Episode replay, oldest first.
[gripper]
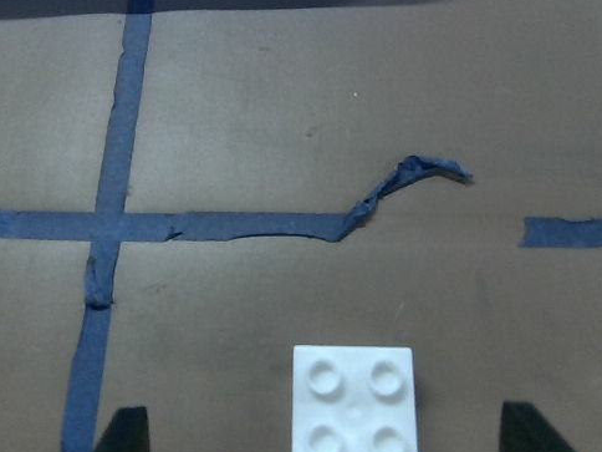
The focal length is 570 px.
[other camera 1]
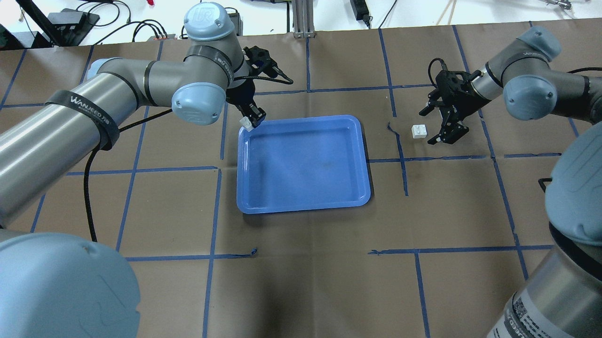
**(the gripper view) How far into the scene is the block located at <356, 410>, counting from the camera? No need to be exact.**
15 centimetres

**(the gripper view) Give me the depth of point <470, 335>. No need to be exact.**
18 centimetres

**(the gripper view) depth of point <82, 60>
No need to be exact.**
21 centimetres

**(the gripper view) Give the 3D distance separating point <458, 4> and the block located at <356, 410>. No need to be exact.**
15 centimetres

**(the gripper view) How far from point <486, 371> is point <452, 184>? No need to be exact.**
6 centimetres

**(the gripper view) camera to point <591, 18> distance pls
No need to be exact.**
21 centimetres

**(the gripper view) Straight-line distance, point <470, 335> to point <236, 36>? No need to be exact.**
13 centimetres

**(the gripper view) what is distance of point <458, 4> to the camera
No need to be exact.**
22 centimetres

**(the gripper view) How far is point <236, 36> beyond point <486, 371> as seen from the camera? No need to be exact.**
4 centimetres

